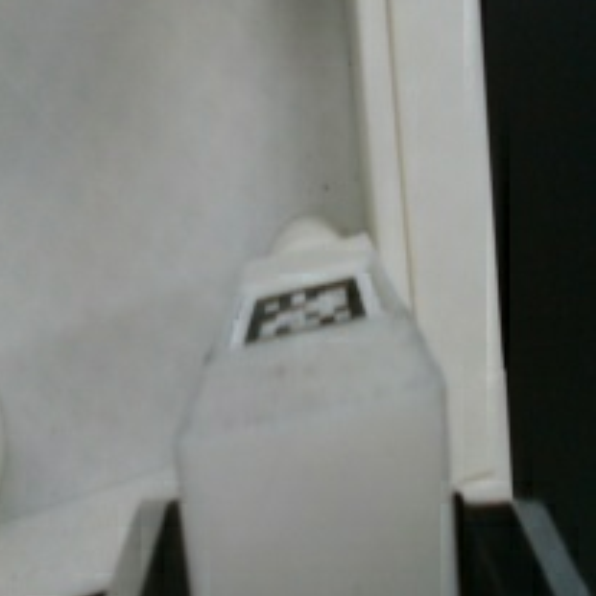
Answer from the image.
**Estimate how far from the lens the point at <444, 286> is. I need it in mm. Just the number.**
113

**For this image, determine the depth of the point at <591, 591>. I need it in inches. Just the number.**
6.0

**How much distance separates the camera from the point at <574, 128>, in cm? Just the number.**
13.6

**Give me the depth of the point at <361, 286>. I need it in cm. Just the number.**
7.4

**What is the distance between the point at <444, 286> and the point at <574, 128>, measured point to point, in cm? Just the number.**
5.9

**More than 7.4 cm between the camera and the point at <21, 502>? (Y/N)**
Y

